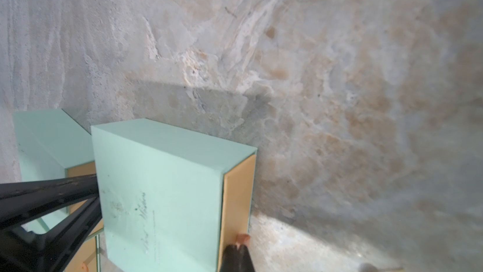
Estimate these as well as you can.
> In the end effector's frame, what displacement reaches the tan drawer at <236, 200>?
left by 0.2 cm, up by 2.5 cm and forward by 0.9 cm
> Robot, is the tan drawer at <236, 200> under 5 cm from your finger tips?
yes
